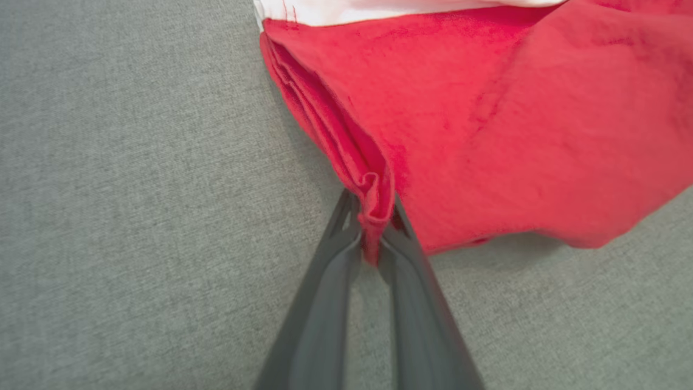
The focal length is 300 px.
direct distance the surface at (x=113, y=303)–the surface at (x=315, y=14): 0.162 m
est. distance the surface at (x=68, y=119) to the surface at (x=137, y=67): 0.040 m
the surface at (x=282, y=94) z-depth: 0.139 m
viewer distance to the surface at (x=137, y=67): 0.152 m
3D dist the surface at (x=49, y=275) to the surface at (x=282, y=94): 0.118 m
